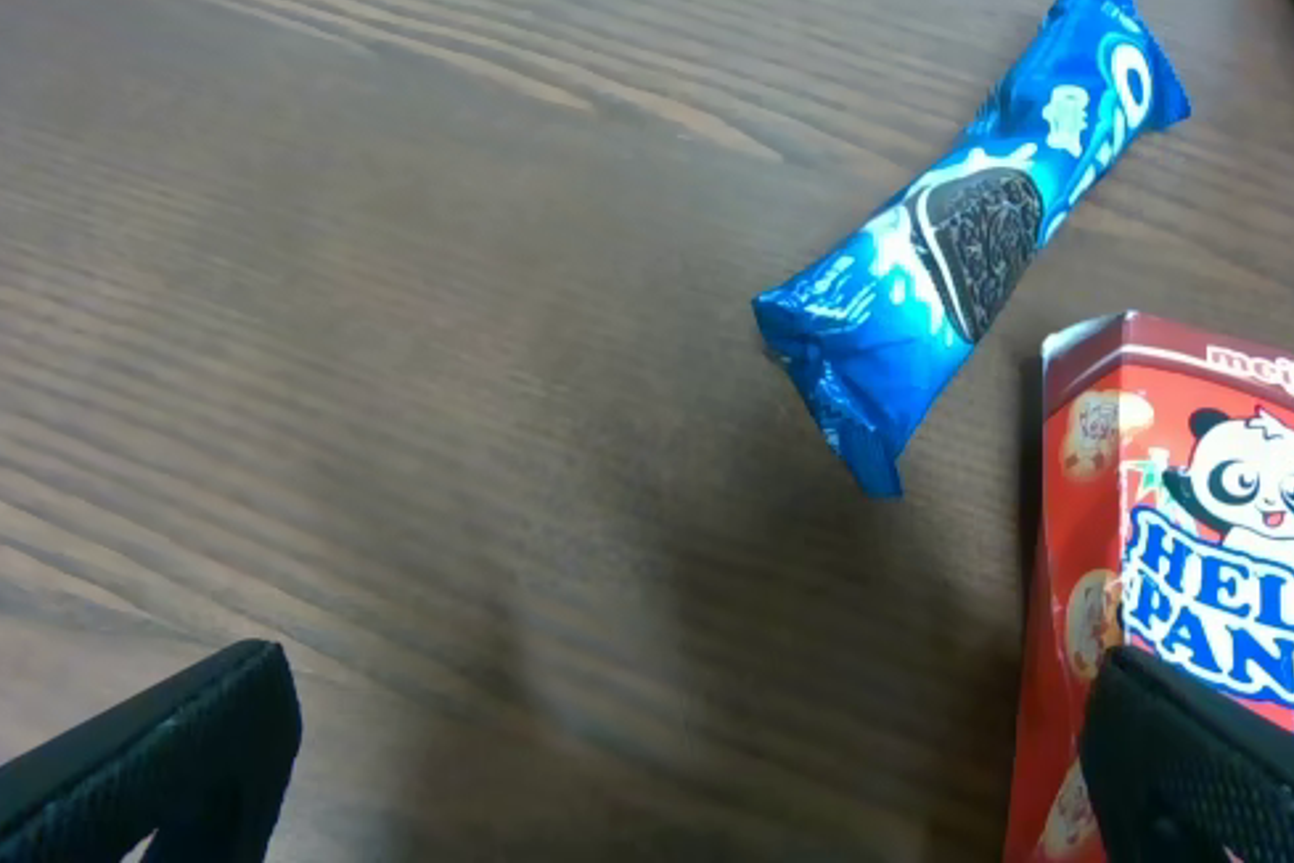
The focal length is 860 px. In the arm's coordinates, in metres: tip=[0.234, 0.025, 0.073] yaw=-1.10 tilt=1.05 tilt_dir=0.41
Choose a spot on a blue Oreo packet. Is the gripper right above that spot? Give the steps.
Blue Oreo packet: at (969, 213)
Spot straight below the gripper: (632, 805)
Error right in the picture ≈ 0.072 m
Error up in the picture ≈ 0.121 m
Picture right, in the arm's axes = (cos(yaw), sin(yaw)) = (cos(-1.10), sin(-1.10)) = (0.454, -0.891)
Picture up, in the arm's axes = (-sin(yaw), cos(yaw)) = (0.891, 0.454)
Move = error right * picture right + error up * picture up = 0.072 * (0.454, -0.891) + 0.121 * (0.891, 0.454) = (0.140, -0.009) m
New position = tip + move = (0.234, 0.025) + (0.140, -0.009) = (0.374, 0.016) m
Distance to move = sqrt(0.140^2 + (-0.009)^2) = 0.140 m
Lined up (within 0.02 m)? 0.140 >= 0.02, so no
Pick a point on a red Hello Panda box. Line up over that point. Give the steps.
Red Hello Panda box: at (1231, 602)
Spot straight below the gripper: (632, 805)
Error right in the picture ≈ 0.103 m
Error up in the picture ≈ 0.028 m
Picture right, in the arm's axes = (cos(yaw), sin(yaw)) = (cos(-1.10), sin(-1.10)) = (0.454, -0.891)
Picture up, in the arm's axes = (-sin(yaw), cos(yaw)) = (0.891, 0.454)
Move = error right * picture right + error up * picture up = 0.103 * (0.454, -0.891) + 0.028 * (0.891, 0.454) = (0.072, -0.079) m
New position = tip + move = (0.234, 0.025) + (0.072, -0.079) = (0.306, -0.054) m
Distance to move = sqrt(0.072^2 + (-0.079)^2) = 0.107 m
Lined up before the move (within 0.02 m)? 0.107 >= 0.02, so no
